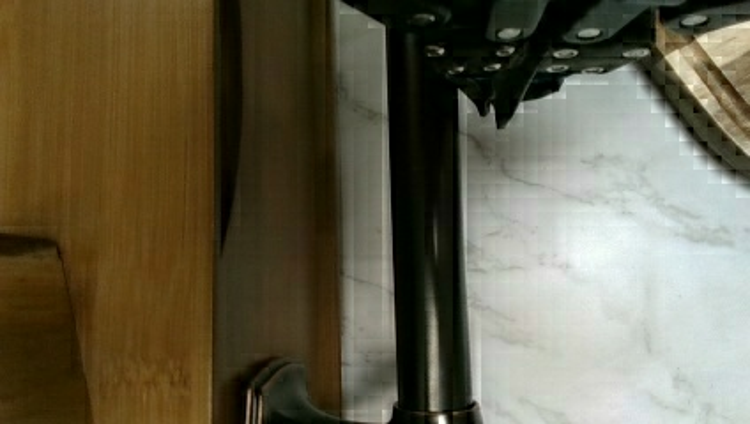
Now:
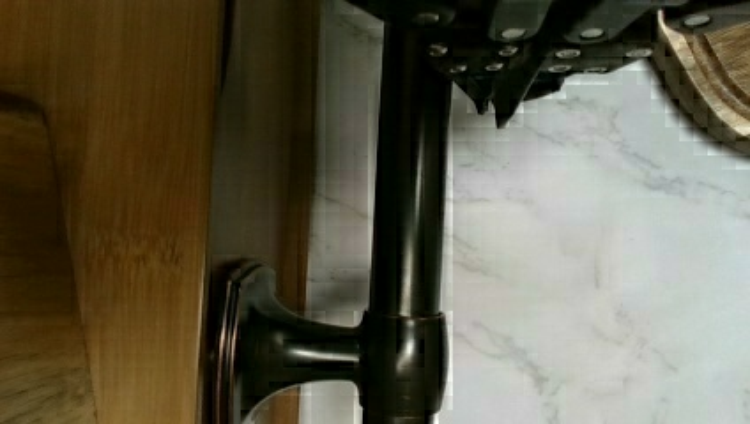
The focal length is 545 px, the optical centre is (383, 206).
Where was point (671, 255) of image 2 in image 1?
[726, 310]
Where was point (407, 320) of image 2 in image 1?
[436, 416]
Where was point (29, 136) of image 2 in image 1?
[42, 273]
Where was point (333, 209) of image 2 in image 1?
[362, 290]
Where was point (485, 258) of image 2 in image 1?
[524, 329]
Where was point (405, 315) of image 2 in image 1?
[434, 410]
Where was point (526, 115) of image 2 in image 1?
[552, 176]
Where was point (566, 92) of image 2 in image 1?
[590, 150]
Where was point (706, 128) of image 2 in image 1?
[744, 172]
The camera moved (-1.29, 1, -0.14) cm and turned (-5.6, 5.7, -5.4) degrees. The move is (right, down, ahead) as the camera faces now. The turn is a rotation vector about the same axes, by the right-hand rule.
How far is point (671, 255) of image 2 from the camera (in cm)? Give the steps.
Match in image 1: (726, 310)
Lens distortion: small
Without the rotation = (726, 310) rotated by (5.6, -5.7, 5.4) degrees = (642, 279)
Shift in x = 642 - 671 = -29 px
Pixels from centre = 642 - 383 = 259 px
Depth = (focal length × move right - pixels from centre × move ahead) / shift = (545 × (-1.29) - 259 × (-0.14)) / (-29) = (-703.05 - (-36.26)) / (-29) = -666.79 / (-29) = 23.0 cm
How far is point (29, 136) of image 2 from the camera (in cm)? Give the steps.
Match in image 1: (42, 273)
Lens distortion: small
Without the rotation = (42, 273) rotated by (5.6, -5.7, 5.4) degrees = (-40, 185)
Shift in x = -40 - 29 = -69 px
Pixels from centre = -40 - 383 = -423 px
Depth = (focal length × move right - pixels from centre × move ahead) / shift = (545 × (-1.29) - (-423) × (-0.14)) / (-69) = (-703.05 - 59.22) / (-69) = -762.27 / (-69) = 11.0 cm
